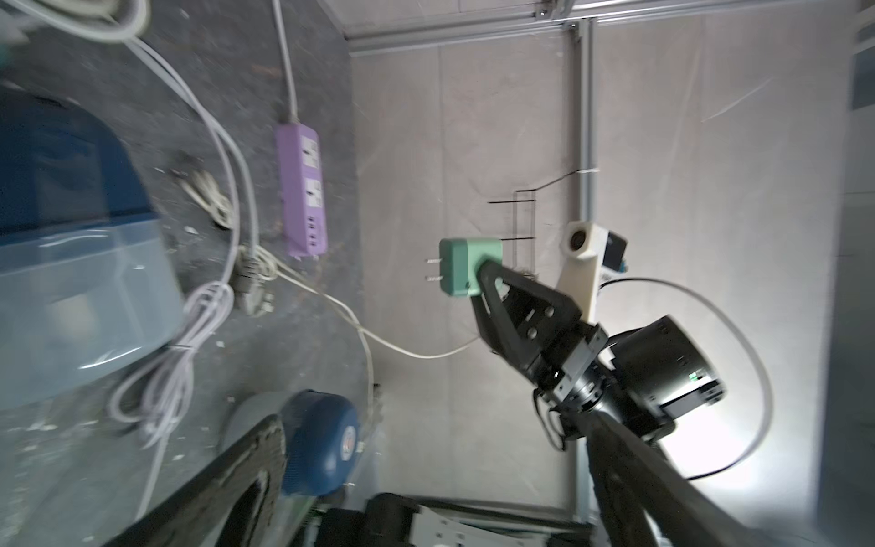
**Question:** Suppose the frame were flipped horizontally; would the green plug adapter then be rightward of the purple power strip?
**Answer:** no

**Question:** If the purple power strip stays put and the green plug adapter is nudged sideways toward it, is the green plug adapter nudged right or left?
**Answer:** left

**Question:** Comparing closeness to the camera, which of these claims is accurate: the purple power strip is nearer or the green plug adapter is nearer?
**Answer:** the green plug adapter is nearer

